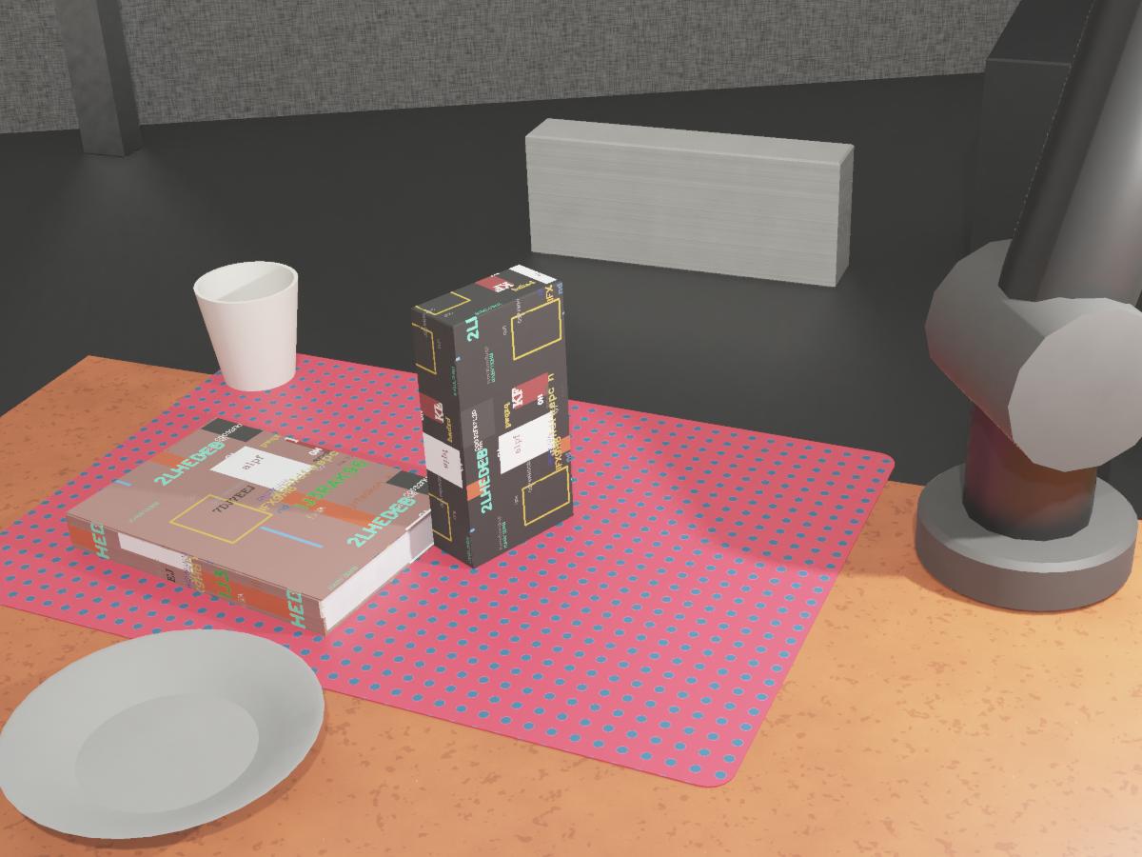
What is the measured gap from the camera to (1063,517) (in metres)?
0.954

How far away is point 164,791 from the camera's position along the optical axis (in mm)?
843

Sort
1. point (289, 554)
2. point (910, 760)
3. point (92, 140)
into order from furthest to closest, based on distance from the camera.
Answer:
point (92, 140)
point (289, 554)
point (910, 760)

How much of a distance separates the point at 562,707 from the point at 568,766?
4.8 cm

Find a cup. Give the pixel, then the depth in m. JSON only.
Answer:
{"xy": [252, 325], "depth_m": 1.212}

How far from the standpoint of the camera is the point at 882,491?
3.550 feet

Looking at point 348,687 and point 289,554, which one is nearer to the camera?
point 348,687

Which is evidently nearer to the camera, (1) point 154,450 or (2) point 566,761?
(2) point 566,761

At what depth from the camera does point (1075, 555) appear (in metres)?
0.944

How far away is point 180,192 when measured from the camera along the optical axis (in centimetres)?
393.4

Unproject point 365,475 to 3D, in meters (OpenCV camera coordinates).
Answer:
(-0.137, 0.031, 1.076)

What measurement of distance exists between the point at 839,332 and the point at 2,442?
2.131 m

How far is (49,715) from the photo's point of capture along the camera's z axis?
2.905ft

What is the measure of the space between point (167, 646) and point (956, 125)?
354.0 cm

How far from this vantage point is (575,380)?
2.971 m

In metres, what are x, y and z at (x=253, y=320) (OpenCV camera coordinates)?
(-0.238, -0.081, 1.210)

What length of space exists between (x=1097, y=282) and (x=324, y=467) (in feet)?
1.671

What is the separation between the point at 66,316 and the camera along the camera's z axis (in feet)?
10.885

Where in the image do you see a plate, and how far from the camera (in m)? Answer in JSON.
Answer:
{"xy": [160, 733], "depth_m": 0.885}
